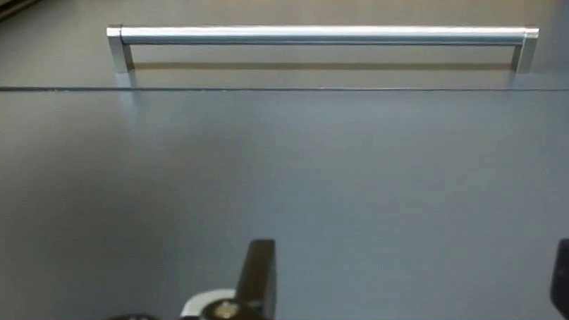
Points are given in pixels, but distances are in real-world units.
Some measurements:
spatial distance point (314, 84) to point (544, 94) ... 175 millimetres
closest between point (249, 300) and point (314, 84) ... point (249, 300)
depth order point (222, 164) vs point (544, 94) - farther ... point (544, 94)
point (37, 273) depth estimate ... 233 millimetres
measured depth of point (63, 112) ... 385 millimetres
